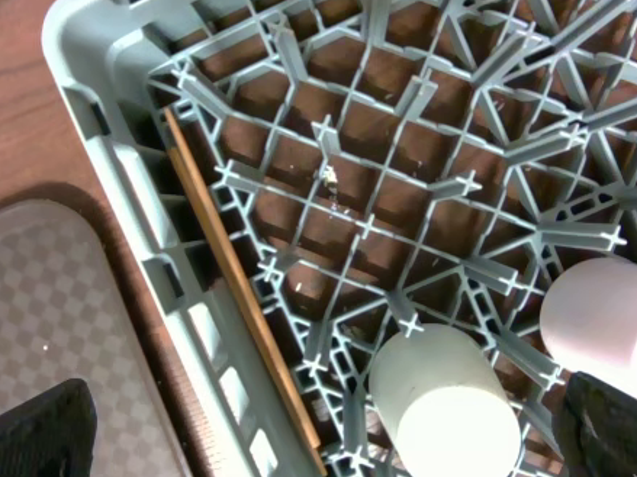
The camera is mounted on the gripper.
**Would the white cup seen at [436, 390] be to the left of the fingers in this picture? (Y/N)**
N

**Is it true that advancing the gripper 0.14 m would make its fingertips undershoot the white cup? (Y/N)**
N

